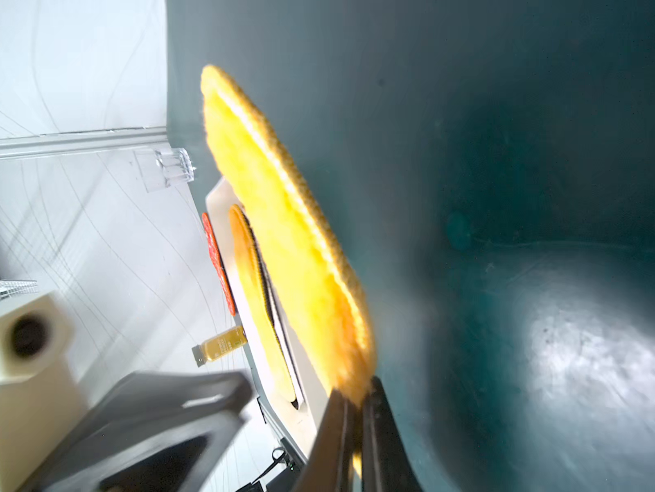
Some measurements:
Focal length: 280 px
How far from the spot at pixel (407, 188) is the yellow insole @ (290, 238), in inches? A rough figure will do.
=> I'd say 3 inches.
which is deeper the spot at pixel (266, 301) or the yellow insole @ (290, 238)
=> The spot at pixel (266, 301) is farther.
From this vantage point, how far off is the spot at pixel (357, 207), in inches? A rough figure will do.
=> About 7 inches.
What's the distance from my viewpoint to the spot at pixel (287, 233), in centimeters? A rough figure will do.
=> 9 centimeters or so.
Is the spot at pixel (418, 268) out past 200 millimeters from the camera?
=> No
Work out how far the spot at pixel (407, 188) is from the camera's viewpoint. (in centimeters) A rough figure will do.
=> That's 13 centimeters.
